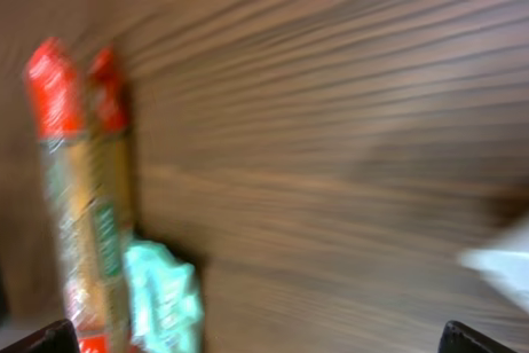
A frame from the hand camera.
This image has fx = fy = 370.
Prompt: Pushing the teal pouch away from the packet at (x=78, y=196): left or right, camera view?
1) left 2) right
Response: 2

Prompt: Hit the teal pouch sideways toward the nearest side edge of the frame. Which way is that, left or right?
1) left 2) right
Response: 1

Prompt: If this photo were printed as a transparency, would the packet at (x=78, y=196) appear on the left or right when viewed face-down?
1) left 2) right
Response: 2

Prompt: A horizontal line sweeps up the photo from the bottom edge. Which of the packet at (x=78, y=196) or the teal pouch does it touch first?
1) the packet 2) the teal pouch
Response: 2

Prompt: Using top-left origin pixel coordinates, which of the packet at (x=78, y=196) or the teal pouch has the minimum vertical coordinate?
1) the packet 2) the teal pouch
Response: 1

